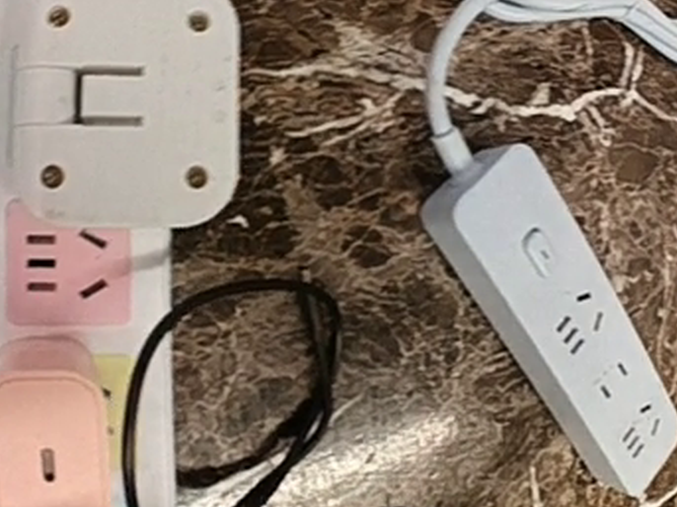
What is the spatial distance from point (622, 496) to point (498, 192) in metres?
0.191

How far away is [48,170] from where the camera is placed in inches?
6.03

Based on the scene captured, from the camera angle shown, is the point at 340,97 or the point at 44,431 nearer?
the point at 44,431

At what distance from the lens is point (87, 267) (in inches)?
6.82

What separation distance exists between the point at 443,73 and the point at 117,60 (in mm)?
117

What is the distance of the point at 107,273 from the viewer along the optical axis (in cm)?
17.5

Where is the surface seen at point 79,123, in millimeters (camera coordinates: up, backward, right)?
(31, -155, -63)

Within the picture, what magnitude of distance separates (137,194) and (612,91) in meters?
0.229

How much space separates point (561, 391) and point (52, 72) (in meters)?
0.213

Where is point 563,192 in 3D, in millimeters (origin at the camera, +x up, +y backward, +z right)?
(25, -281, 97)

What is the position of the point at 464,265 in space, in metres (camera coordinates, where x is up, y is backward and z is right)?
(-0.005, -0.242, 0.045)

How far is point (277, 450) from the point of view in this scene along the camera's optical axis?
9.16 inches

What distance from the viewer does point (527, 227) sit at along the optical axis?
0.779 ft

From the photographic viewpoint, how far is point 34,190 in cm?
15.1

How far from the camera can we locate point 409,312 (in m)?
0.251

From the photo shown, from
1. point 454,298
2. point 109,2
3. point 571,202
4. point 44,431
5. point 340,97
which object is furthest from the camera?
point 571,202

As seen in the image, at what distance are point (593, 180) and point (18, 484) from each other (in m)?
0.255

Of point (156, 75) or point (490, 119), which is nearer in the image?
point (156, 75)

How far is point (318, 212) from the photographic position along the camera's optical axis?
233 millimetres

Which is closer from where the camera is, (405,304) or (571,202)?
(405,304)

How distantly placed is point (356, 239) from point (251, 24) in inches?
3.28

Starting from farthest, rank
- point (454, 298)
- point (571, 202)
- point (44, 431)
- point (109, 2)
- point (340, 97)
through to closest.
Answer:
point (571, 202), point (454, 298), point (340, 97), point (109, 2), point (44, 431)

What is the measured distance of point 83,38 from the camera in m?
0.152
